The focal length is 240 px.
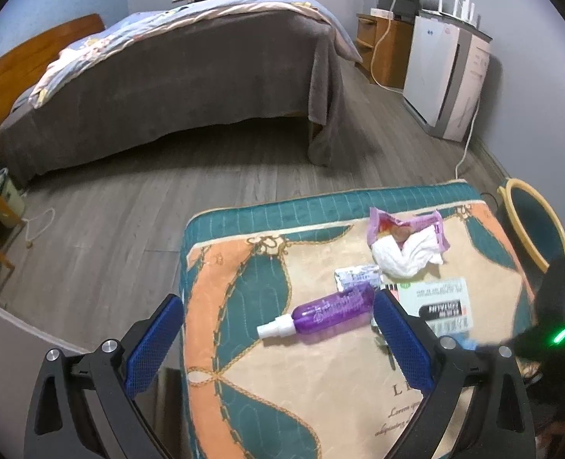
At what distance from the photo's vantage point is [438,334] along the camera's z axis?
204 mm

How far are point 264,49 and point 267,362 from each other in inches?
27.52

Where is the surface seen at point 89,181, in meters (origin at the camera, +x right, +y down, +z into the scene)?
(-0.851, -0.209, 0.777)

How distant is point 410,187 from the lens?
344 mm

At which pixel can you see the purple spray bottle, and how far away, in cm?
(333, 309), 22.4 cm

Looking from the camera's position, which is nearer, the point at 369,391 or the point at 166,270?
the point at 369,391

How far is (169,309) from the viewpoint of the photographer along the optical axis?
0.093 meters

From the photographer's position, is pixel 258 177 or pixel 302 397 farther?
pixel 258 177

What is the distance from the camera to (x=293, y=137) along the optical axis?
857mm

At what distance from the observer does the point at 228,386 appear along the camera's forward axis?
200mm

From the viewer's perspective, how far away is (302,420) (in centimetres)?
17.8

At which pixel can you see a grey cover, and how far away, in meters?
(187, 86), 0.590 meters

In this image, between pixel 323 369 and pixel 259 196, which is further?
pixel 259 196

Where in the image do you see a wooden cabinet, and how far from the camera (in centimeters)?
[387,47], 105.6 centimeters

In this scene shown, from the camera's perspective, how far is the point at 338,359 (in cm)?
21.7

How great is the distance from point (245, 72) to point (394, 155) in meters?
0.602

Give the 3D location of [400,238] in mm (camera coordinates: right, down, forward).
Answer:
(155, 12, 284)

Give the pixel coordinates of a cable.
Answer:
(468, 140)

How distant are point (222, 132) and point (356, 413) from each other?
0.981 metres

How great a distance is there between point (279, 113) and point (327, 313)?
0.620 meters

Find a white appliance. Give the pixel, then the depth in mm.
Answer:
[449,86], 686 mm

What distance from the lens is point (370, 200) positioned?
32.6 cm
